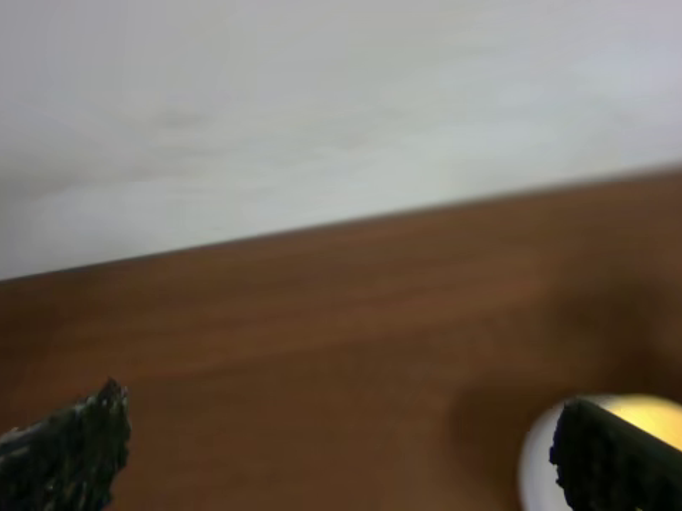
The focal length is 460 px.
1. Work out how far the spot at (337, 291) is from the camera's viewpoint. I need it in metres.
about 0.495m
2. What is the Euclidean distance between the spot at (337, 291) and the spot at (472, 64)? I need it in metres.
about 0.257m
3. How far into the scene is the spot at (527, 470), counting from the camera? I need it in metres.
about 0.360m
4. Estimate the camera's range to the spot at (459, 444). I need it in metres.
about 0.398m
